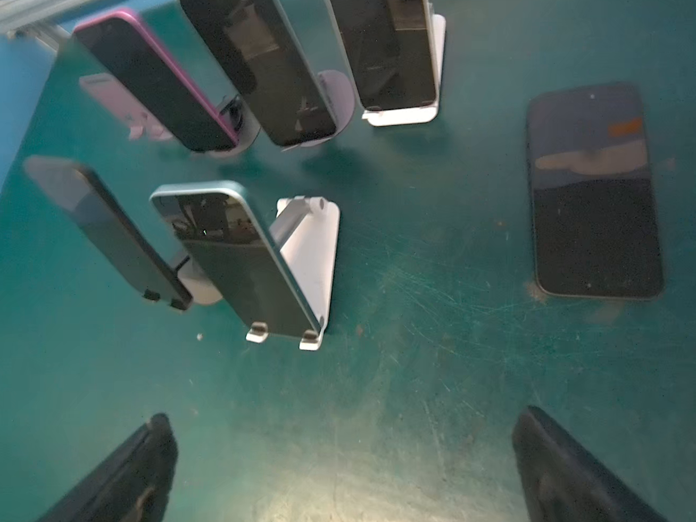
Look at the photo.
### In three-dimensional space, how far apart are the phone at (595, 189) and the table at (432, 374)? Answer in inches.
6.6

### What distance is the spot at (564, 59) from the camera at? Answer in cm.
28.5

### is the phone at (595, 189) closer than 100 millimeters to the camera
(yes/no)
No.

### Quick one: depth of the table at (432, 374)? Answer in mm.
272

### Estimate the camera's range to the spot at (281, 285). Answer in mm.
244

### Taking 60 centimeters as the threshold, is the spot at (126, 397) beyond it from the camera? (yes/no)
No.

